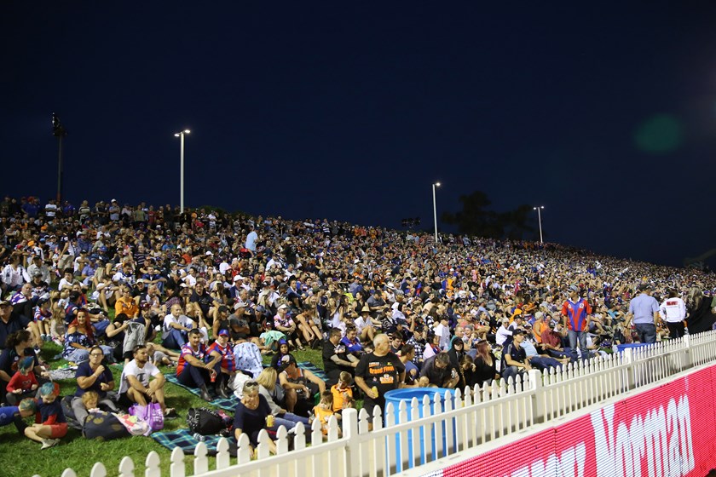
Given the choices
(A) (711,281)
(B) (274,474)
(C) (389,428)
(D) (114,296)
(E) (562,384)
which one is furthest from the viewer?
(A) (711,281)

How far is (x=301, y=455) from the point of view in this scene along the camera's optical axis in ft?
10.3

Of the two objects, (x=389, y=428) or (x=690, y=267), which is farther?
(x=690, y=267)

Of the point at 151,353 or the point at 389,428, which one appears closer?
the point at 389,428

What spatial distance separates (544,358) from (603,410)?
268 inches

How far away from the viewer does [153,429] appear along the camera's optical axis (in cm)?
710

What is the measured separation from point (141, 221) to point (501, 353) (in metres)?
16.5

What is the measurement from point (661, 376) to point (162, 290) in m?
12.1

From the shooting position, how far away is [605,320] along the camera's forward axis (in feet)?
59.8

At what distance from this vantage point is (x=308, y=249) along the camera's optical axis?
26.1 metres

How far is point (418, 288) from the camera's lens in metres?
20.4

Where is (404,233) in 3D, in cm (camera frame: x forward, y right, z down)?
(4066, 343, -35)

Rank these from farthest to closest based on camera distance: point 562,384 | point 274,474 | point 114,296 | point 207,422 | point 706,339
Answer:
point 114,296 → point 706,339 → point 207,422 → point 562,384 → point 274,474

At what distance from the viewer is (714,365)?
26.2ft

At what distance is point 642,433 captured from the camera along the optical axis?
5.92 meters

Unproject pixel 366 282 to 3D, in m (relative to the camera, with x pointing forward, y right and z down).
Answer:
(20.00, 0.29, 1.60)

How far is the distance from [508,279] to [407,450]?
25.2 metres

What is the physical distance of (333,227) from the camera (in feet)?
108

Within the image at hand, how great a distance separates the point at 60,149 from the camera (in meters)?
33.5

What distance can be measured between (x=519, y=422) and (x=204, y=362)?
234 inches

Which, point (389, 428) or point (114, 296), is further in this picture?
point (114, 296)

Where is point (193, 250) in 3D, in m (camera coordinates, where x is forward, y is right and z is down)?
(19.20, -5.73, 0.43)

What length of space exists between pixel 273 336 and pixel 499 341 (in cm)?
553
